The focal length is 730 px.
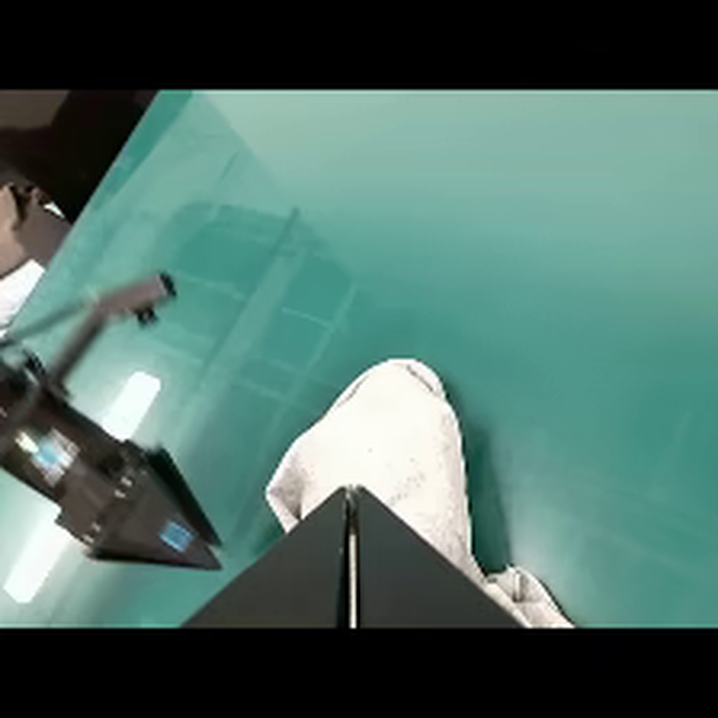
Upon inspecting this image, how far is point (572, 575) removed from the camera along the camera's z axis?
1.576 feet

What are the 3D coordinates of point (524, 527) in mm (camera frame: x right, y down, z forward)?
(146, 89, 506)

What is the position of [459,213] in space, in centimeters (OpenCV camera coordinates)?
(12.9, -16.1, 63.8)

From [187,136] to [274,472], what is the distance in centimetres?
47.5

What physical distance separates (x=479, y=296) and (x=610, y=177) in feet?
0.452

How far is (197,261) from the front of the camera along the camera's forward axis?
30.56 inches

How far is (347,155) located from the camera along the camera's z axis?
0.736 meters

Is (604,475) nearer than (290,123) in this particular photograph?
Yes

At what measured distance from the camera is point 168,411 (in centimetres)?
70.6

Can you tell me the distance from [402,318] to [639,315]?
0.605ft

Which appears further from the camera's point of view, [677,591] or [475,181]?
[475,181]

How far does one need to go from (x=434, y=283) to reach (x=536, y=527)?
0.225 meters

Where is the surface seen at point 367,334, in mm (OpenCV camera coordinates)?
(48, -55, 632)

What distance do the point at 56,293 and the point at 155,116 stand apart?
26.1 cm

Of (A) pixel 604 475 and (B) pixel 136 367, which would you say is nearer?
(A) pixel 604 475

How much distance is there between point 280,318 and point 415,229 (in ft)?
0.482

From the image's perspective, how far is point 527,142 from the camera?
637 millimetres

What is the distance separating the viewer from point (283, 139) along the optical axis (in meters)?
0.794

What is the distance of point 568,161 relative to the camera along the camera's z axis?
1.997 feet

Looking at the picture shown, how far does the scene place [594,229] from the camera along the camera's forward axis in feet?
1.860

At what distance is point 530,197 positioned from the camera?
61.1cm
